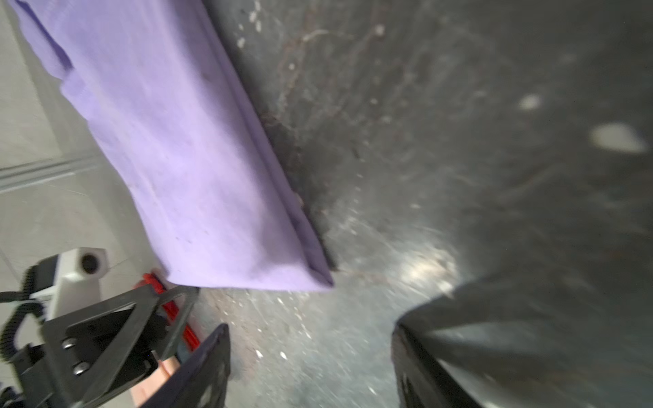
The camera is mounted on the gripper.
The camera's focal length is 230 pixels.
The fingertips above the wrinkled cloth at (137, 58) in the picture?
No.
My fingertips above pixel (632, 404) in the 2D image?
Yes.
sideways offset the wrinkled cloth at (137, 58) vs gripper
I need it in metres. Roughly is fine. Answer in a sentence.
With respect to the gripper tips, the lateral displacement of the wrinkled cloth at (137, 58) is 0.08 m left.
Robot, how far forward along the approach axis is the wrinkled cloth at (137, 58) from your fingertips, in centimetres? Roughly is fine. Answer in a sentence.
The wrinkled cloth at (137, 58) lies ahead of the gripper tips, along the gripper axis, by 6 cm.
